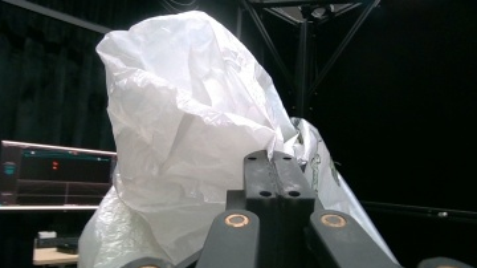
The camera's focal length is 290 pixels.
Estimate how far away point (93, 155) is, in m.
1.684
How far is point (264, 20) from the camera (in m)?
1.582
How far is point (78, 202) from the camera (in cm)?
163.1
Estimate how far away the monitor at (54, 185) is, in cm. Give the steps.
Actual size ≈ 34.7 cm
Opposite edges: (52, 209), (58, 146)
Size in the image = √((58 − 52)² + (209 − 146)²) = 63 px
Depth = focal length × actual size ÷ size in the image = 290 × 34.7 ÷ 63 = 159.7 cm
